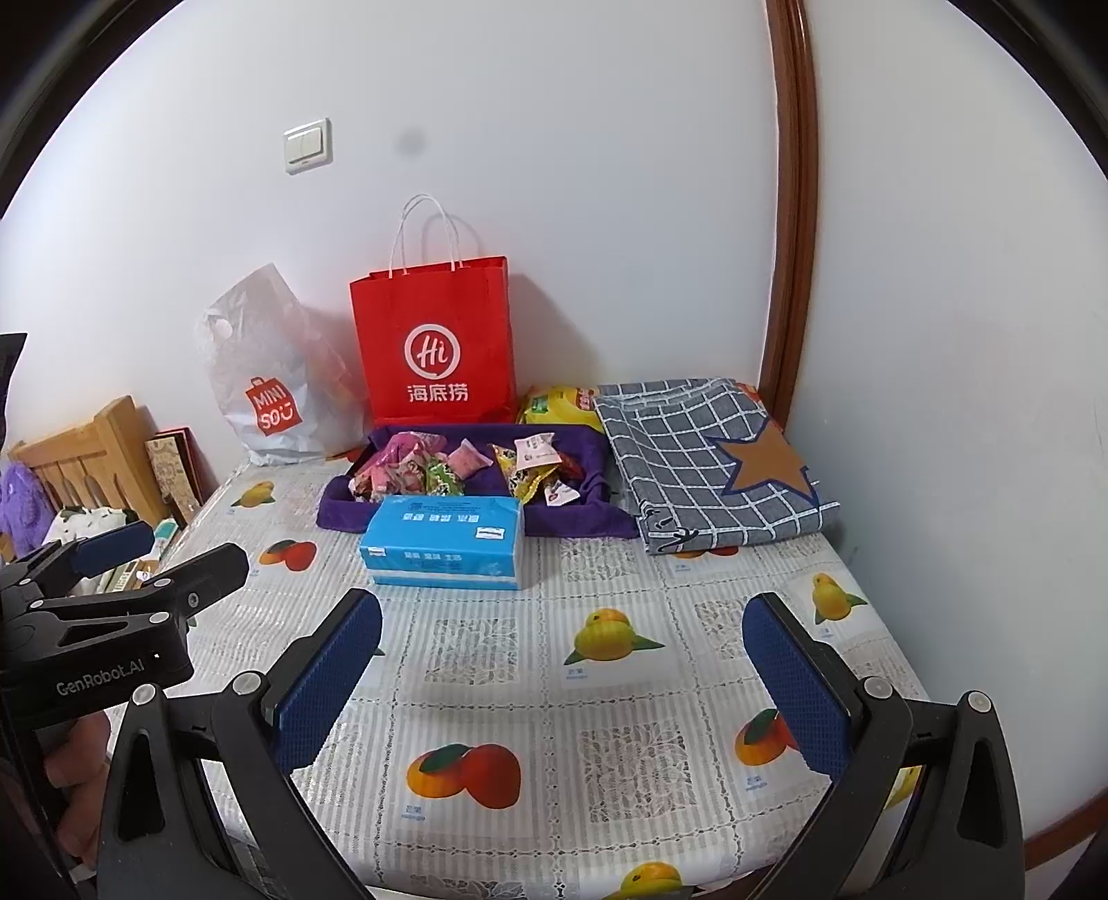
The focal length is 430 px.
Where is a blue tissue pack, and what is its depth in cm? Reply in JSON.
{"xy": [429, 542], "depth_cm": 38.2}
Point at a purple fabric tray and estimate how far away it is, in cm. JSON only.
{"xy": [590, 517], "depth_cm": 46.5}
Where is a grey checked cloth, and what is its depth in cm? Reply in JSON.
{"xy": [663, 429], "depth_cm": 62.6}
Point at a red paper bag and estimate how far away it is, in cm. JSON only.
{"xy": [433, 326], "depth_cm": 55.6}
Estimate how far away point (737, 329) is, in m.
0.693
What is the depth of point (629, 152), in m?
0.520
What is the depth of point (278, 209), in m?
0.506
